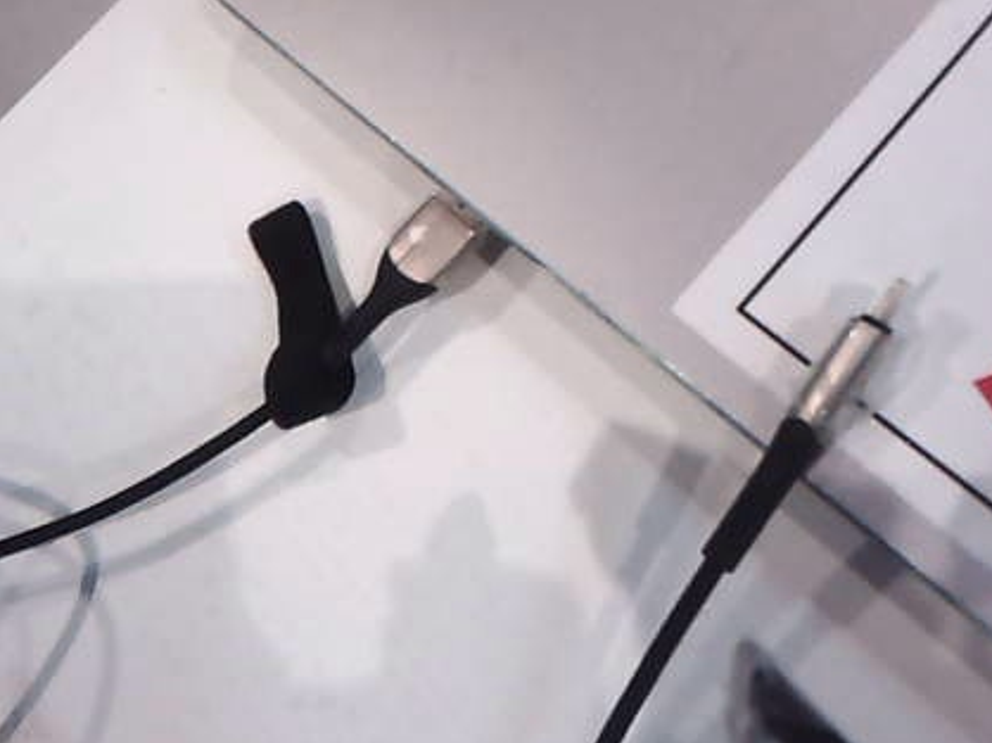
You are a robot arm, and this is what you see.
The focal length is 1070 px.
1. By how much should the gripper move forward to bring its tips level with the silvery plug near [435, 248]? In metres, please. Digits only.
0.117
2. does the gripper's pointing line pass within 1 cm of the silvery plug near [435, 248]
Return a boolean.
False
